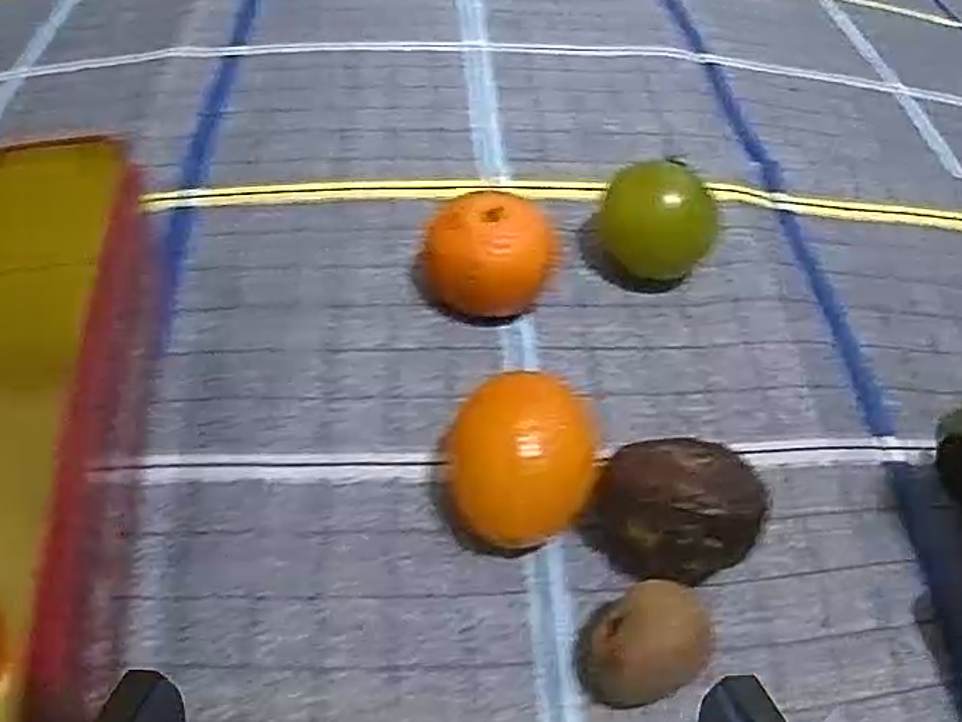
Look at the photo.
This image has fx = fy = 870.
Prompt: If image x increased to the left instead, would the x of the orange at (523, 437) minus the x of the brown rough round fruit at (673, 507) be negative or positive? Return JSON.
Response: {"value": "positive"}

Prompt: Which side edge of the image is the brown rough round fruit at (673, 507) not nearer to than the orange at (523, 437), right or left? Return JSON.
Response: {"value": "left"}

